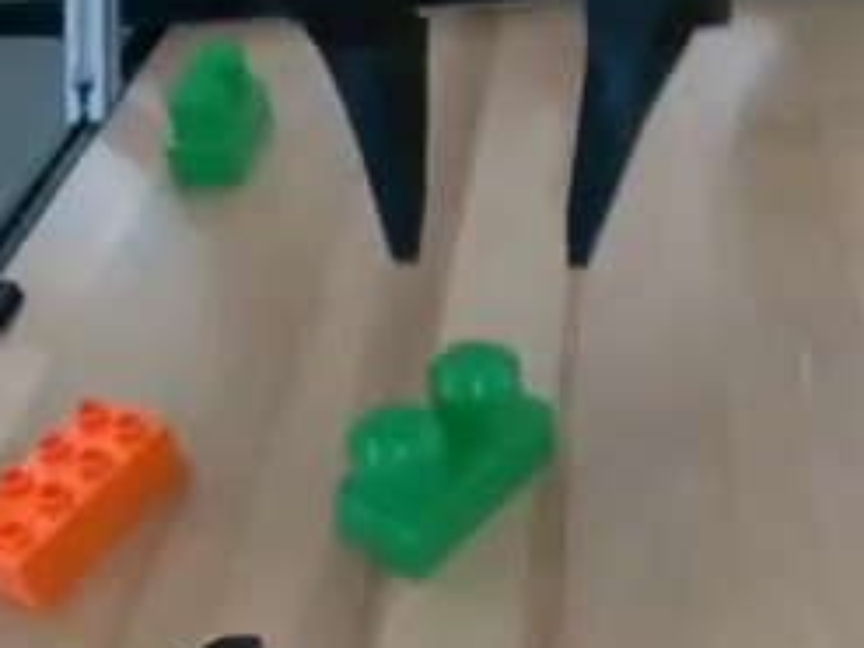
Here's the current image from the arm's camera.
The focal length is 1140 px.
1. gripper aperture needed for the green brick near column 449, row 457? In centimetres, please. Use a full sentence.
The width of the green brick near column 449, row 457 is 4.0cm.
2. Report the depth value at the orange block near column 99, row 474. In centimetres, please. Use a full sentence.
The camera is separated from the orange block near column 99, row 474 by 32.0cm.
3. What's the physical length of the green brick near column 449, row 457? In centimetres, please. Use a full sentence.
The actual length of the green brick near column 449, row 457 is close to 6.3cm.
